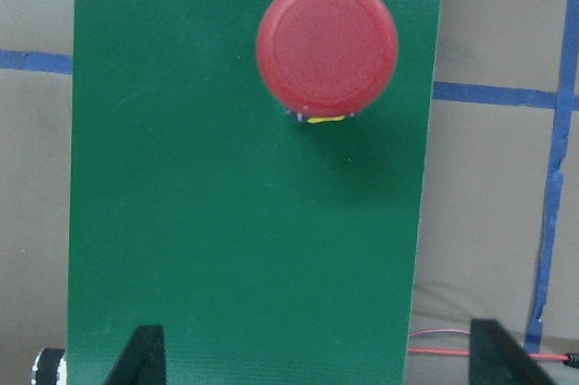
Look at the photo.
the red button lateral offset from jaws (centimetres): 0.4 right
